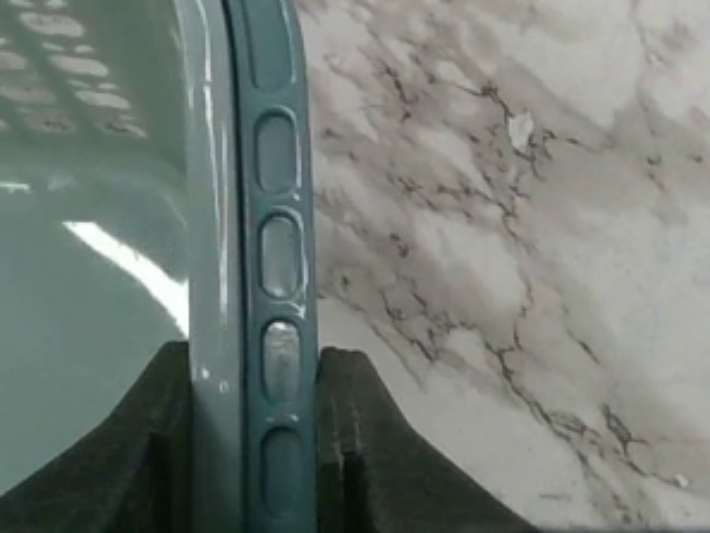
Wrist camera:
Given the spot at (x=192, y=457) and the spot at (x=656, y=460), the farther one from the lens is the spot at (x=656, y=460).
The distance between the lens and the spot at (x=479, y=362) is 30.2 centimeters.
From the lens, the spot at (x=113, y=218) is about 27.5 centimeters away.
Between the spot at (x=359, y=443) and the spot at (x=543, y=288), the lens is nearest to the spot at (x=359, y=443).
